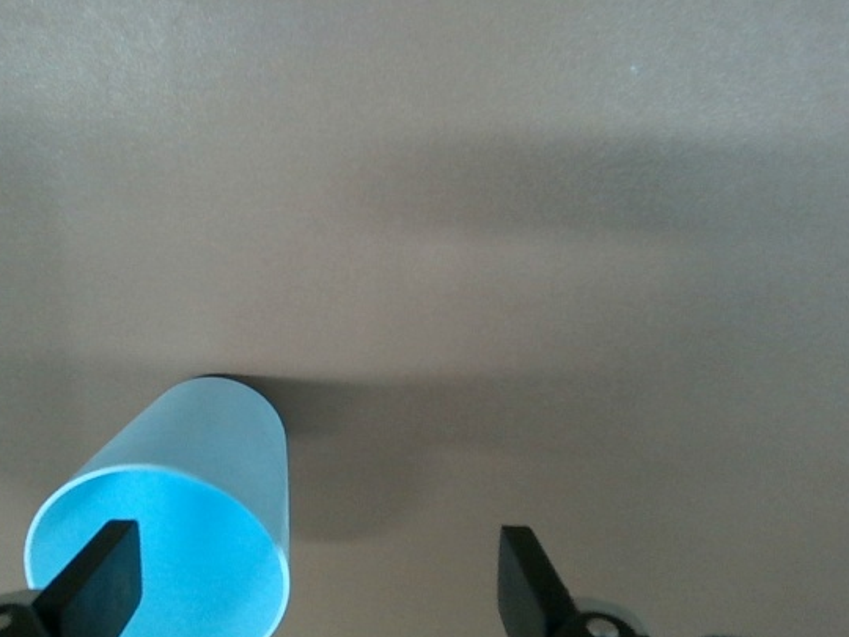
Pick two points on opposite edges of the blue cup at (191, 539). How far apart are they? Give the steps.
Actual span ≈ 7.5 cm
Endpoints: (104, 446), (274, 629)
Span in pixels = √((274 - 104)² + (629 - 446)²) = 250 px
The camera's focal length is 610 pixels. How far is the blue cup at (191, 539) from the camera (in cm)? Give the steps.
Distance from the camera = focal length × actual span / span in pixels = 610 × 7.5 / 250 = 18.3 cm
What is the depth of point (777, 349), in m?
0.24
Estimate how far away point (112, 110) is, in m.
0.21
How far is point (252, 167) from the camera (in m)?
0.22
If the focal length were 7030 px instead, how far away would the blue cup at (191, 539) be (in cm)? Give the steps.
Distance from the camera = focal length × actual span / span in pixels = 7030 × 7.5 / 250 = 210.9 cm
